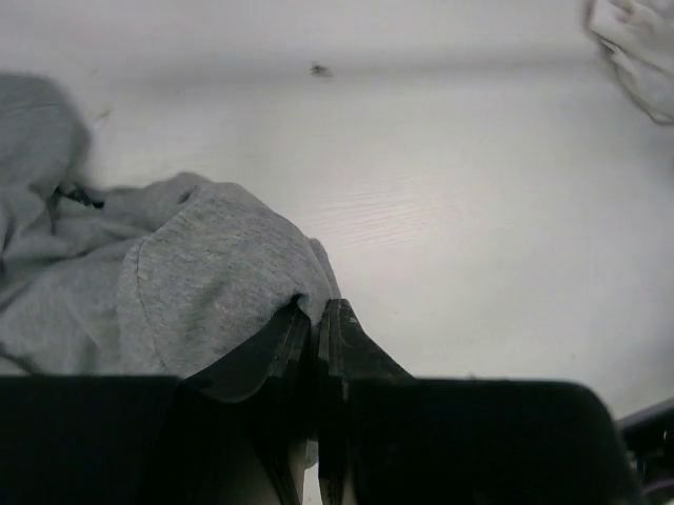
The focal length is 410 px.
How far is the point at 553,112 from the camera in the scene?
473mm

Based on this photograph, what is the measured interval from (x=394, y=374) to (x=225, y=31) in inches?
15.18

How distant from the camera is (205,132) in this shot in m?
0.362

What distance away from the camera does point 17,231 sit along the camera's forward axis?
29.1 centimetres

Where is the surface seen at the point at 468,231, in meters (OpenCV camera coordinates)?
(0.144, -0.029, 0.437)

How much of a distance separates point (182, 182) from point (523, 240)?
361 millimetres

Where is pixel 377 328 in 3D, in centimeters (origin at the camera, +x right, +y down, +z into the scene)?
(4.4, 6.9, 40.6)

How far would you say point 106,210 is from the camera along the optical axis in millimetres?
323

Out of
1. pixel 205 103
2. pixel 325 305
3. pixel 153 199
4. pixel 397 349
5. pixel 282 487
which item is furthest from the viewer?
pixel 397 349

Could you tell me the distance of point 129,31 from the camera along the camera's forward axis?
0.346 m

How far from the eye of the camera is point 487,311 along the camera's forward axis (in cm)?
44.3

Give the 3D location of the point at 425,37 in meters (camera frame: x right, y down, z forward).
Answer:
(0.097, -0.232, 0.427)

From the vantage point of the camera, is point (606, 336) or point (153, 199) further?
point (606, 336)

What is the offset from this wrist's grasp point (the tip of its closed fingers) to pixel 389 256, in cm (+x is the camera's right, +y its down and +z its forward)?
(6.1, -2.0, 26.1)

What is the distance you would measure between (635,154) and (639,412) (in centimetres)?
32.1

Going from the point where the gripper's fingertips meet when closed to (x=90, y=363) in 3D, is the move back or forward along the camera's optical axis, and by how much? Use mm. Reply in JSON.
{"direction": "forward", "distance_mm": 141}

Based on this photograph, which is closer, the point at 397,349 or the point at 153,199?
the point at 153,199

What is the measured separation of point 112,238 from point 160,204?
0.145 ft

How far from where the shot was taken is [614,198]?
0.498 meters

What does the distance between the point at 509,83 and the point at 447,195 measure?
15.3 centimetres

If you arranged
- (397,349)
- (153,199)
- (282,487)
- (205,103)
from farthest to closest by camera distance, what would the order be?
1. (397,349)
2. (205,103)
3. (153,199)
4. (282,487)

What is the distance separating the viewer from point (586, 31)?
0.489 metres

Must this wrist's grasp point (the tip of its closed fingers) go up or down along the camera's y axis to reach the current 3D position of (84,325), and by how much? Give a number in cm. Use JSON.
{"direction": "down", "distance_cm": 2.9}

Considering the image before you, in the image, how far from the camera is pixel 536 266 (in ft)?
1.519

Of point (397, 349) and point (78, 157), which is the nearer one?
point (78, 157)

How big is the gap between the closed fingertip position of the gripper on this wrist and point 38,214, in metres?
0.261

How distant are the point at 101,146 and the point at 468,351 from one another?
398mm
